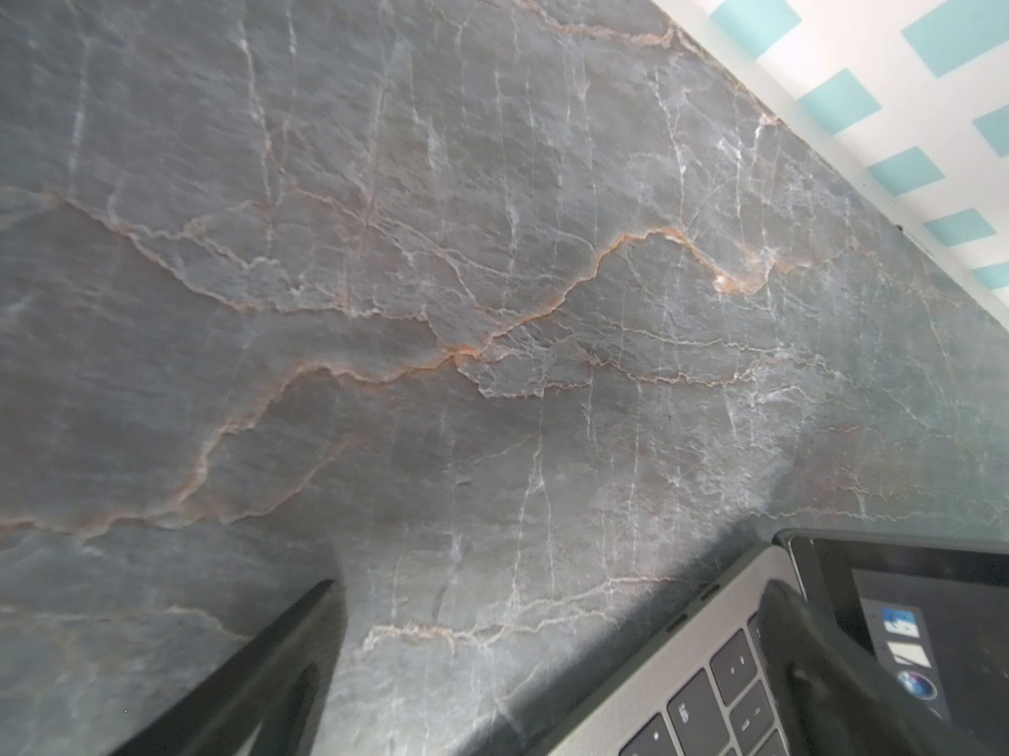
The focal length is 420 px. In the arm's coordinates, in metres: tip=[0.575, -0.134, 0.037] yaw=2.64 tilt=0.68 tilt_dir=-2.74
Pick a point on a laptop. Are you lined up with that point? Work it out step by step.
Laptop: pixel (1004, 631)
Where the gripper would land if lowered vertically: (511, 571)
Gap right in the picture: about 0.122 m
Gap up in the picture: about -0.016 m
Picture right, in the arm's axes = (cos(yaw), sin(yaw)) = (cos(2.64), sin(2.64)) = (-0.877, 0.481)
Picture up, in the arm's axes = (-sin(yaw), cos(yaw)) = (-0.481, -0.877)
Move = gap right * picture right + gap up * picture up = 0.122 * (-0.877, 0.481) + (-0.016) * (-0.481, -0.877) = (-0.099, 0.073) m
New position = tip + move = (0.575, -0.134) + (-0.099, 0.073) = (0.476, -0.061) m
Length of the move = sqrt((-0.099)^2 + 0.073^2) = 0.123 m
Lined up (within 0.02 m)? 0.123 >= 0.02, so no
